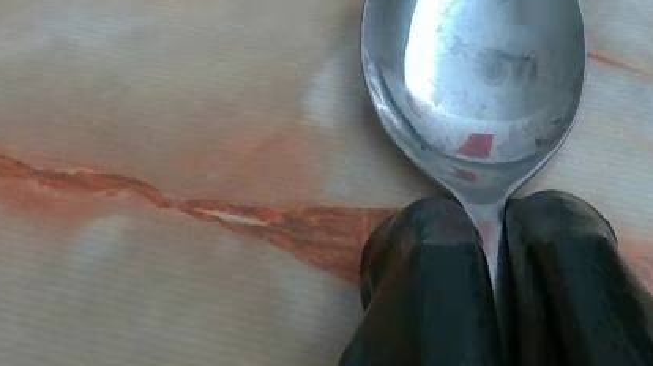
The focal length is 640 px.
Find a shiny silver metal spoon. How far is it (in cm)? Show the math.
Location: (470, 21)
Edges: (361, 25), (570, 126)
Size in pixels = √((570 - 361)² + (126 - 25)²) = 232 px
Physical size ≈ 4.5 cm
Distance from the camera = focal length × physical size / size in pixels = 640 × 4.5 / 232 = 12.4 cm
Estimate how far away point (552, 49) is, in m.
0.123
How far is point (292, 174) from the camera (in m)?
0.112
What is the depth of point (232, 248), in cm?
10.6
